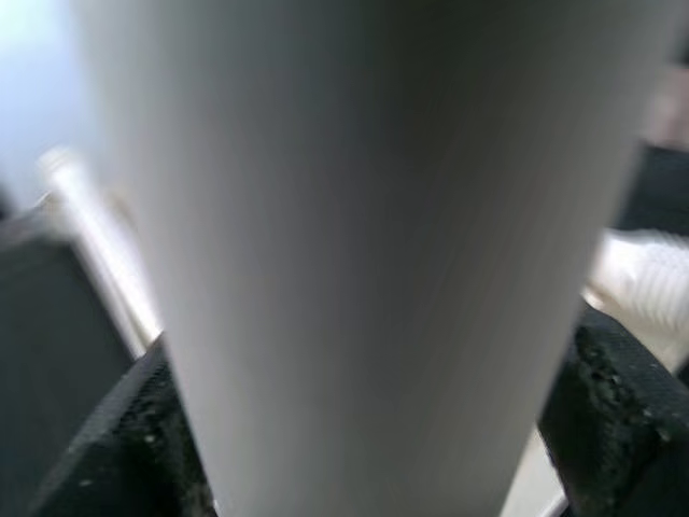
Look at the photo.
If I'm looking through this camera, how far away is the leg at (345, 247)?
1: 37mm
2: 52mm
2: 52mm

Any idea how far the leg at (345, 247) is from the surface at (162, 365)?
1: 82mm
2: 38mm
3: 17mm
2: 38mm

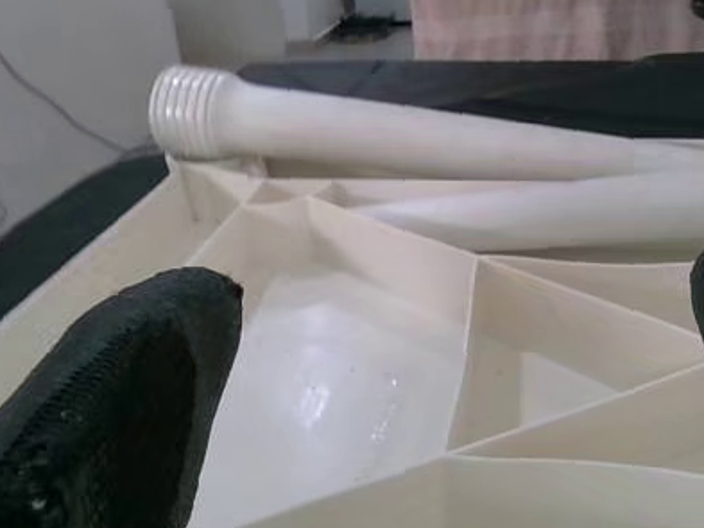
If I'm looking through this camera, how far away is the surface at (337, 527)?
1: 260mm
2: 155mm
2: 155mm

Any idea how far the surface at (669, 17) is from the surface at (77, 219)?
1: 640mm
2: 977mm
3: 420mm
2: 977mm

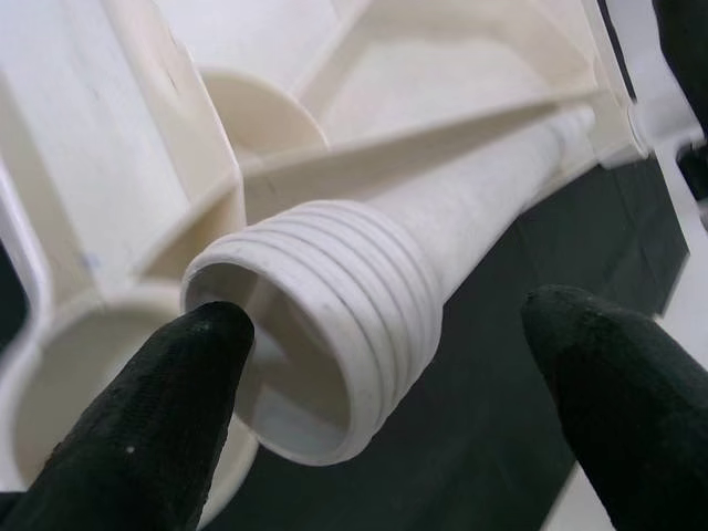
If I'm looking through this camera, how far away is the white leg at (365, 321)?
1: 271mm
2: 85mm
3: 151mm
2: 85mm

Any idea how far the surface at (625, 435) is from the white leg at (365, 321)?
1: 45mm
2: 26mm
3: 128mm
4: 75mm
1: 45mm

